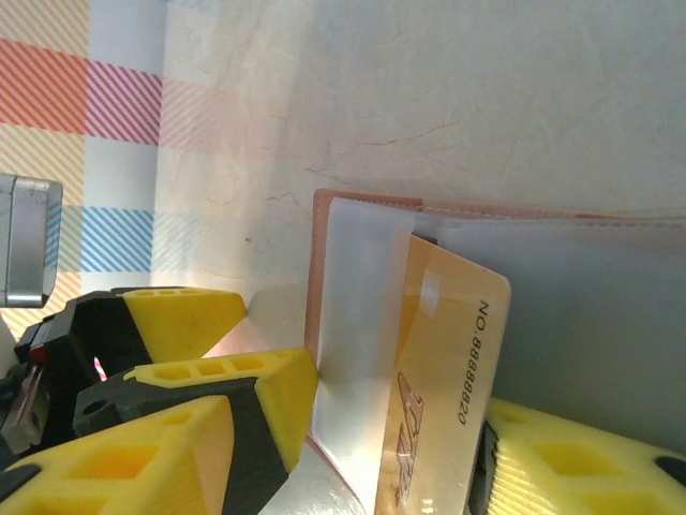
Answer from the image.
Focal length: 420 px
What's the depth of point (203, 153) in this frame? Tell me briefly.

329 millimetres or so.

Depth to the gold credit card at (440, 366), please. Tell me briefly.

About 91 millimetres from the camera.

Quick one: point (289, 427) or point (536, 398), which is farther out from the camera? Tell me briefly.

I think point (289, 427).

